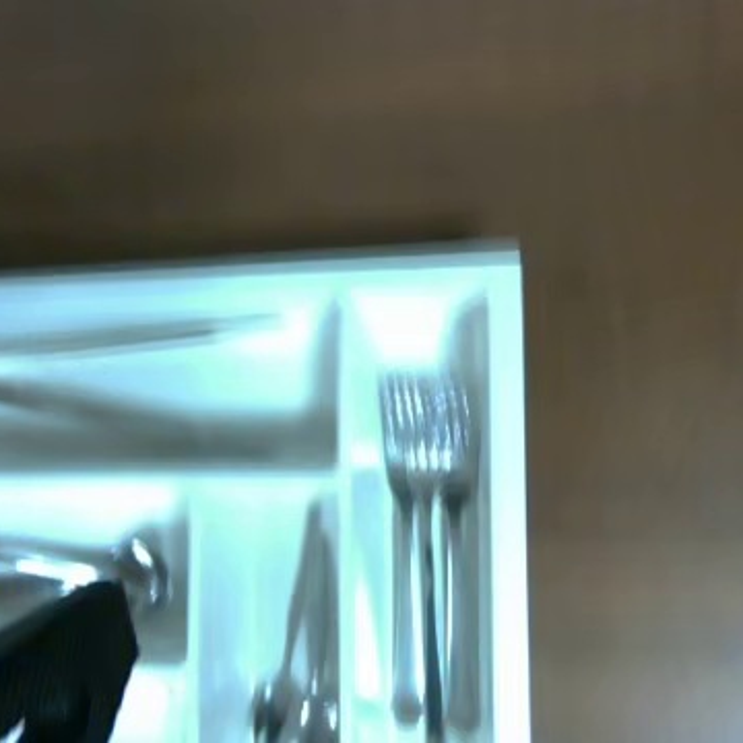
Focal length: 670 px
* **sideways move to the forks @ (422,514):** 0.014 meters to the left
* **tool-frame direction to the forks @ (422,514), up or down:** down
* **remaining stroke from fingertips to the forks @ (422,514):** 0.242 meters
